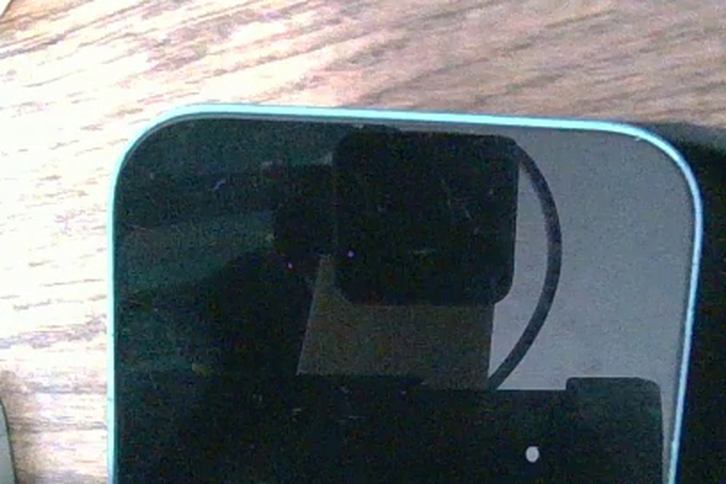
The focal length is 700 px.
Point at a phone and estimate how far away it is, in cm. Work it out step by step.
Location: (399, 330)
Edge pixels: (111, 416), (679, 435)
Size in pixels = sqrt((679 - 111)^2 + (435 - 416)^2) = 568 px
True size: about 7.0 cm
Distance = focal length * true size / size in pixels = 700 * 7.0 / 568 = 8.6 cm
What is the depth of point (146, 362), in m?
0.08
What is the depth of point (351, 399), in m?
0.09
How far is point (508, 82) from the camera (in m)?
0.11
